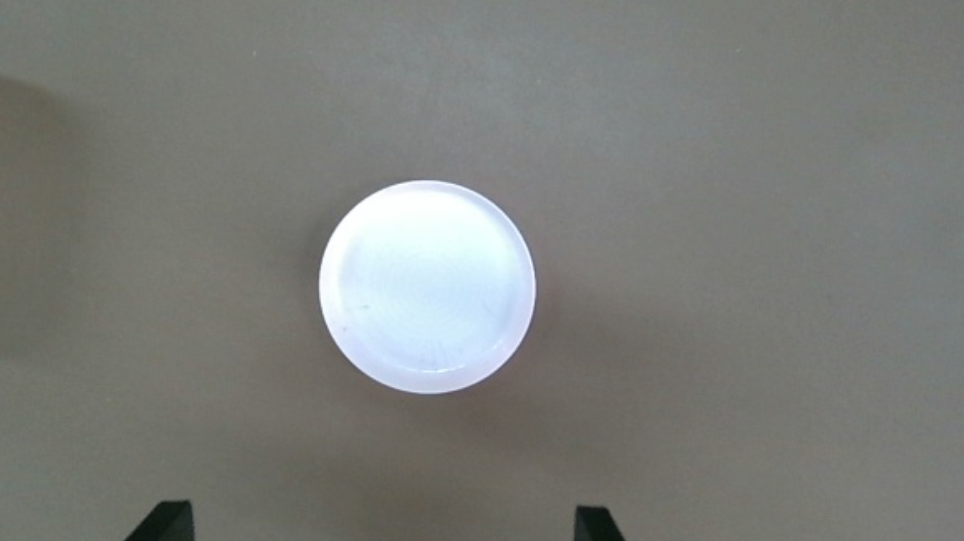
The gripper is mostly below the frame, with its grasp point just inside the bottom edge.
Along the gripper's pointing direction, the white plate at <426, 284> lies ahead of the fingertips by 15.8 inches.
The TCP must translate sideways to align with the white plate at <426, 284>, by 0.3 inches right.
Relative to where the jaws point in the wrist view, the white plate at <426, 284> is 0.6 inches up.
